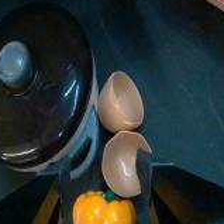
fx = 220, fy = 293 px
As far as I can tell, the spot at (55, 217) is 112 mm from the camera.
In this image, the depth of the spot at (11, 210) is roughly 78 mm.
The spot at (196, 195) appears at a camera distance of 87 mm.
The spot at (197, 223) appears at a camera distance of 77 mm.
